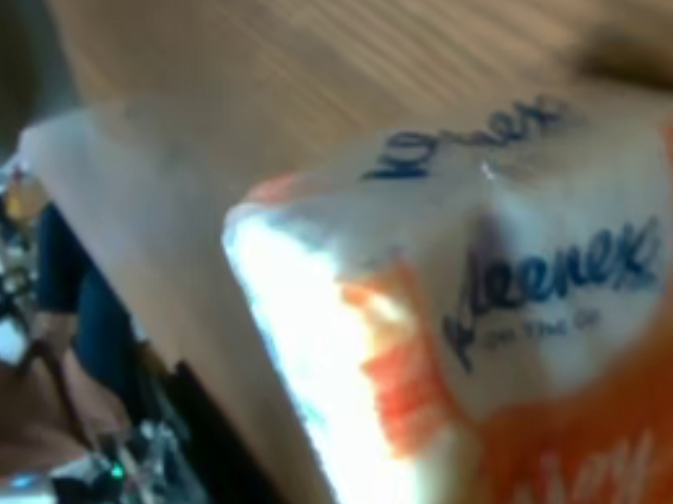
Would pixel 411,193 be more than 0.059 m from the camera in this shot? Yes.
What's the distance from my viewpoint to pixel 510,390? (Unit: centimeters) ~8.4 cm.
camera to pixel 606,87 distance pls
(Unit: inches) ~3.8 in.
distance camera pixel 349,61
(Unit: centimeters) ~15.7 cm.
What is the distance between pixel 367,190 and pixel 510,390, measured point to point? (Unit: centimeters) ~2.5 cm.
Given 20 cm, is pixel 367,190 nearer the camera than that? Yes.
